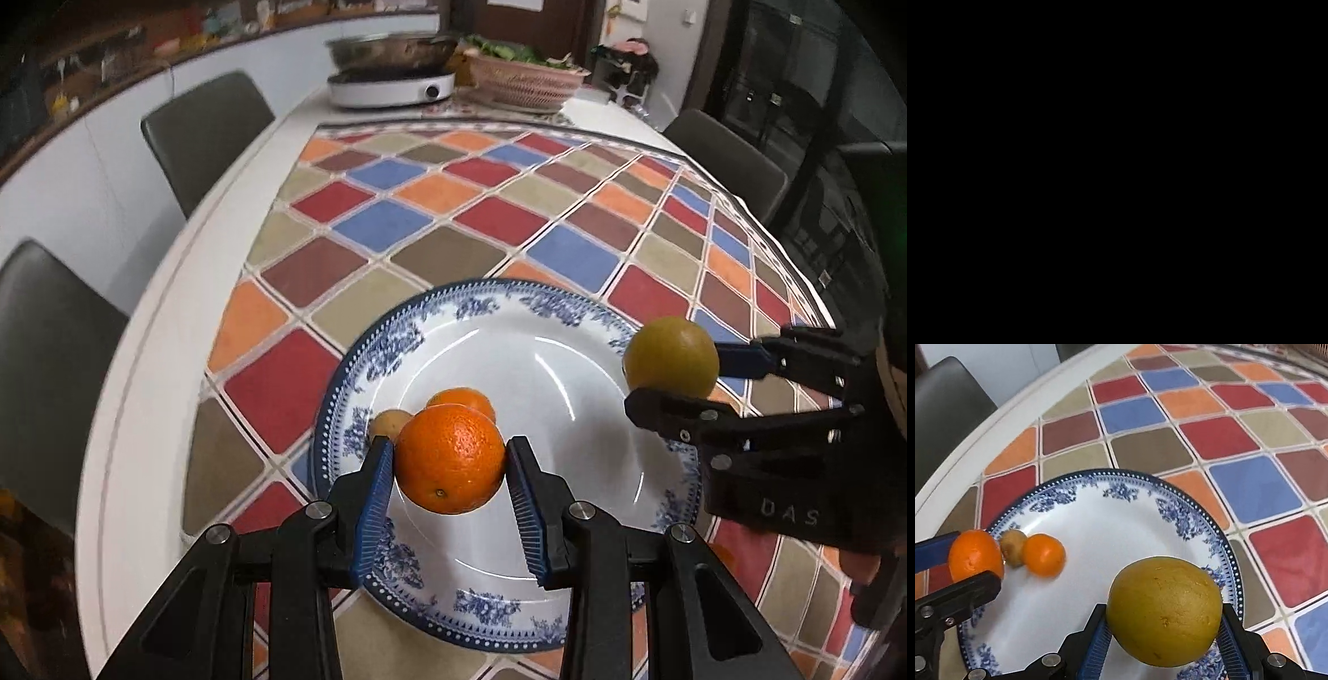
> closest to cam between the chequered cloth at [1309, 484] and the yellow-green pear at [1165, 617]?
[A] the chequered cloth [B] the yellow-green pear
B
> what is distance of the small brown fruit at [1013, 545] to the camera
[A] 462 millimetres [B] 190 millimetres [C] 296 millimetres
B
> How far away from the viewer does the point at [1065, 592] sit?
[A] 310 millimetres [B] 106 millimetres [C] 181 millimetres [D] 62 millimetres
C
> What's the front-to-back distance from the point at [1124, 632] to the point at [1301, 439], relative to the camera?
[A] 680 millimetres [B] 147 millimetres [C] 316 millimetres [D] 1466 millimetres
B
